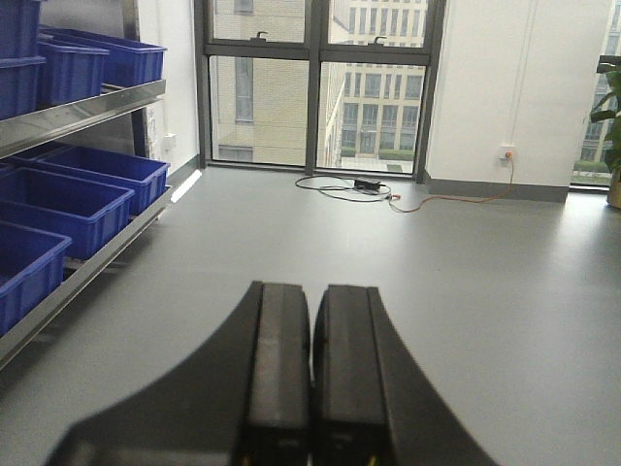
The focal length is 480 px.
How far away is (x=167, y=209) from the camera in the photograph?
2765 millimetres

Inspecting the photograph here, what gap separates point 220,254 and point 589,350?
1509mm

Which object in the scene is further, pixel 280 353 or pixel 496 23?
pixel 496 23

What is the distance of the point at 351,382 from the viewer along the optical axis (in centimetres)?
8.6

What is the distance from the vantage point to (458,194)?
323.9 centimetres

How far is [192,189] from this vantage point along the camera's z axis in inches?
122.16

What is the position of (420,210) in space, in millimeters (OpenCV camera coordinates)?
(740, -11, 2937)

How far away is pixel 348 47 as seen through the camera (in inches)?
128.08

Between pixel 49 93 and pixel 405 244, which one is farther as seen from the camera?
pixel 405 244

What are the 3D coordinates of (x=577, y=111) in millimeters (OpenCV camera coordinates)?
(1743, -632, 3036)

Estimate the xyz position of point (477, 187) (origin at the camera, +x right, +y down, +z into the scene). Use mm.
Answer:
(1189, -161, 3217)

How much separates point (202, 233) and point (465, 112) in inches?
72.56

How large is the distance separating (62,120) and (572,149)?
295.9 cm

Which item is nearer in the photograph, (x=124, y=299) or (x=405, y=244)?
(x=124, y=299)

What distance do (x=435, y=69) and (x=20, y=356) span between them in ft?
9.21

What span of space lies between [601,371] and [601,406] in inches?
7.45

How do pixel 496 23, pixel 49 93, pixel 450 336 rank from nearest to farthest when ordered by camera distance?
pixel 49 93 < pixel 450 336 < pixel 496 23

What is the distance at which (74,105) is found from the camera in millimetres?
1576

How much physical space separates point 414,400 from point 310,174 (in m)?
3.41

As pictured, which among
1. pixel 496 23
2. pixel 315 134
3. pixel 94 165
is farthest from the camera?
pixel 315 134

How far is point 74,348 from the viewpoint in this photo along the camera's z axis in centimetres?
156.3

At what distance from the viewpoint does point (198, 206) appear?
281.8 centimetres

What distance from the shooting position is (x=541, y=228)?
8.989ft
